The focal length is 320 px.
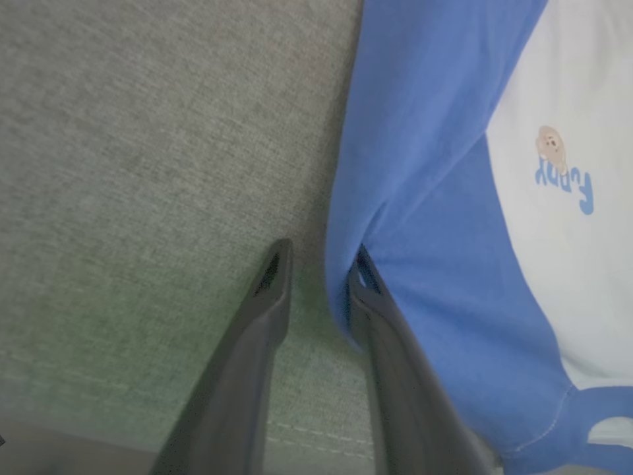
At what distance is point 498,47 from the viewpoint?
0.145 m

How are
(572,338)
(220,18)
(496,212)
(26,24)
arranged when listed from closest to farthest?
1. (26,24)
2. (220,18)
3. (496,212)
4. (572,338)

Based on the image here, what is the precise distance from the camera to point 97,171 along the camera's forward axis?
0.289 ft

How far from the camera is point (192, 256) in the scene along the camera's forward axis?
10.0 centimetres

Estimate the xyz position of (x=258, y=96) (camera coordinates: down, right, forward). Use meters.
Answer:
(-0.048, -0.020, 0.108)

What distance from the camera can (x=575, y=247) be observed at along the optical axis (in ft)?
0.583

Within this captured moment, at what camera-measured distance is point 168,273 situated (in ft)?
0.318

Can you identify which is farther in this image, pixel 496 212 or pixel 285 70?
pixel 496 212

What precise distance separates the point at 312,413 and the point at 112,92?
5.02 inches

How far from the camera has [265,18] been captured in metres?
0.108

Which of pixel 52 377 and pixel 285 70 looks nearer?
pixel 52 377

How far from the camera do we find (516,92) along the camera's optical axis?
0.159 meters

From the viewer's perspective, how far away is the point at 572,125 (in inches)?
7.08

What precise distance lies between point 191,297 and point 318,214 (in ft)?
0.168

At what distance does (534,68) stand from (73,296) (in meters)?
0.225

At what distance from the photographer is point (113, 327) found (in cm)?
9.2

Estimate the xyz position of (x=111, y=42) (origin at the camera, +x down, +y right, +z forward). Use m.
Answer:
(-0.057, -0.060, 0.088)

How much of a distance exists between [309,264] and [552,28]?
0.191m

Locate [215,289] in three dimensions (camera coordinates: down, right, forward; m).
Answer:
(0.017, -0.033, 0.103)

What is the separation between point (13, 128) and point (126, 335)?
0.212ft

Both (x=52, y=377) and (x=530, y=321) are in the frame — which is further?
(x=530, y=321)

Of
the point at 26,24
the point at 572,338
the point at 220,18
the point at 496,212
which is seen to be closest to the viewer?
the point at 26,24

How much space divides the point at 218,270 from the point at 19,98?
0.237 ft
